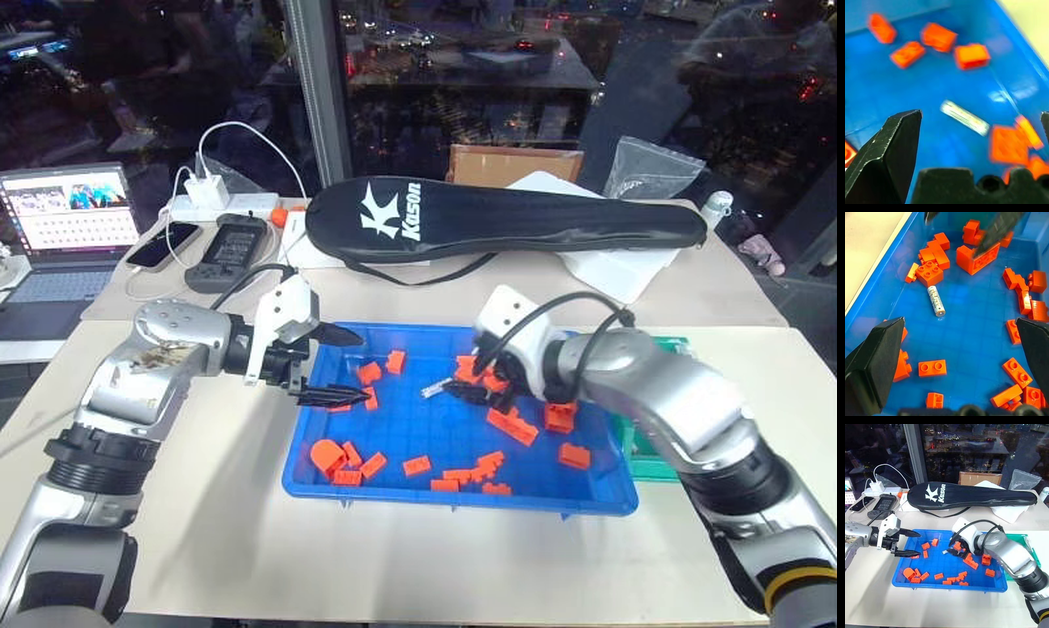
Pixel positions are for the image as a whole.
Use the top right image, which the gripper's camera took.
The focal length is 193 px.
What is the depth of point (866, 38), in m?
0.211
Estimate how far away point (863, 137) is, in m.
0.173
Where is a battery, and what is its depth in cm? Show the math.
Position in the image: (964, 117)
Opposite edges: (942, 103), (987, 131)
Apparent size = √((987 - 942)² + (131 - 103)²) = 53 px
Actual size ≈ 5.4 cm
Depth = focal length × actual size / apparent size = 193 × 5.4 / 53 = 19.7 cm
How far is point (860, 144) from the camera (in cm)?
17.0
